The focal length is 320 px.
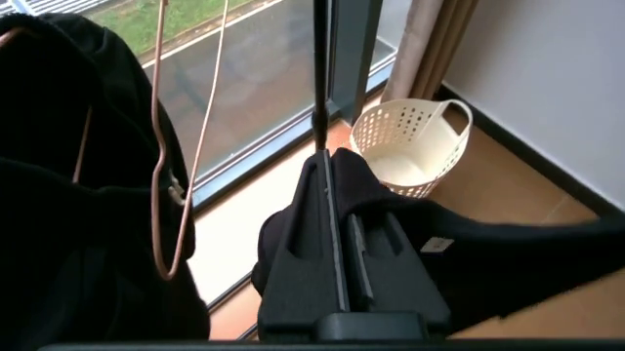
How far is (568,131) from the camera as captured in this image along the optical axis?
124.2cm

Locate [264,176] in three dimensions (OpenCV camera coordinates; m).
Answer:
(-0.212, 0.009, 1.525)

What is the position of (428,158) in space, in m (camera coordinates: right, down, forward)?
(0.512, -0.071, 1.369)

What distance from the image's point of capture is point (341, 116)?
1667 millimetres

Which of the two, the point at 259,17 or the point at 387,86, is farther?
the point at 387,86

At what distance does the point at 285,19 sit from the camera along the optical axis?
1.16 m

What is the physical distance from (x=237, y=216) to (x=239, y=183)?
0.17 metres

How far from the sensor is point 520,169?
1458mm

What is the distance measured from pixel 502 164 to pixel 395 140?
520 mm

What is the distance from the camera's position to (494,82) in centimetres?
139.2

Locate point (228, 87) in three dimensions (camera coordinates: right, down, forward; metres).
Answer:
(-0.309, -0.337, 1.226)

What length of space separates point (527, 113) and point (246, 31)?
1.19 m

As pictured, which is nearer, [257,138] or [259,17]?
[259,17]

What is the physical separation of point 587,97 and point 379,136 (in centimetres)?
74.9

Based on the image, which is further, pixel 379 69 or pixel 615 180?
pixel 379 69

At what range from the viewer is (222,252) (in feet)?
4.35

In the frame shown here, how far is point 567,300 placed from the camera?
1155 mm

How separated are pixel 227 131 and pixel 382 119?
2.194ft

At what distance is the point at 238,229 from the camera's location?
1.38m

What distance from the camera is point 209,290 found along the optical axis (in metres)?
1.24

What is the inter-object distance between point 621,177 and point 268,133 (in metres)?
1.43
